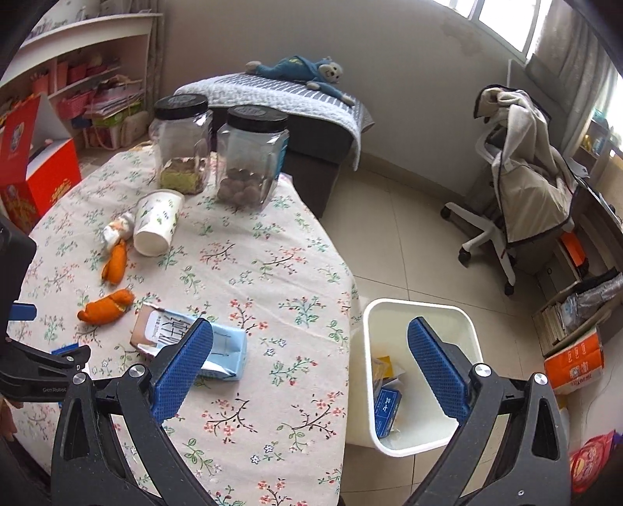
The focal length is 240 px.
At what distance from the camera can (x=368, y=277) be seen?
72.0cm

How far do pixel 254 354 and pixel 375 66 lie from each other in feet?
3.915

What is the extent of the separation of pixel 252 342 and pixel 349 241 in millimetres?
604

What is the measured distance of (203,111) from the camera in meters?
0.291

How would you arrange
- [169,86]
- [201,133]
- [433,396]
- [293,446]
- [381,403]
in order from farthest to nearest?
1. [169,86]
2. [381,403]
3. [433,396]
4. [201,133]
5. [293,446]

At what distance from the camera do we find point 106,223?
286 millimetres

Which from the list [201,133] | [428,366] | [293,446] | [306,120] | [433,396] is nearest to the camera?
[428,366]

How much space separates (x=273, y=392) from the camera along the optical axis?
0.217 metres

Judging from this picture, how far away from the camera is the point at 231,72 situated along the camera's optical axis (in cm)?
90.0

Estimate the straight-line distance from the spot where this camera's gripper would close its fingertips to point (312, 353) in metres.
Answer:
0.148

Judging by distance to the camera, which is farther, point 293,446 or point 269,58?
point 269,58

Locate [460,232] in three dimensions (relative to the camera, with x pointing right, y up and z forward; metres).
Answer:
(0.772, 0.116, 1.079)

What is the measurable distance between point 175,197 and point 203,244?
8.0 cm

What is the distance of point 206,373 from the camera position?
7.74 inches

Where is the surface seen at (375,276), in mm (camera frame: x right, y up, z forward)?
(197, -69, 729)

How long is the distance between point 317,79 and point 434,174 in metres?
0.841

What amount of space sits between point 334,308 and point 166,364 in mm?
251

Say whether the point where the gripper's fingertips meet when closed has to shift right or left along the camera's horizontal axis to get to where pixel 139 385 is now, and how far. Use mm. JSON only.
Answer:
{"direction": "left", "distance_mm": 58}

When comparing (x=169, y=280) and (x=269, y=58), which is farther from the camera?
(x=269, y=58)

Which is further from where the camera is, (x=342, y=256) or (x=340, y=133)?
(x=342, y=256)

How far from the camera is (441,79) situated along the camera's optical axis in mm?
796

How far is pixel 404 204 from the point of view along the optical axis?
1.085 meters

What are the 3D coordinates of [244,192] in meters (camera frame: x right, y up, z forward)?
(-0.107, 0.097, 0.360)

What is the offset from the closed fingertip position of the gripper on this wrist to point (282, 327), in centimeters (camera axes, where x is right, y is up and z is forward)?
(-3.6, -4.8, 14.2)

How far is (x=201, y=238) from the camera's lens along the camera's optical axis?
1.062ft

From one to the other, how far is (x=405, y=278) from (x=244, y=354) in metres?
0.661

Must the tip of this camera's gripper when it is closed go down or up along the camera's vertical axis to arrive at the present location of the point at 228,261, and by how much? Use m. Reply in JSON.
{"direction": "up", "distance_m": 0.027}
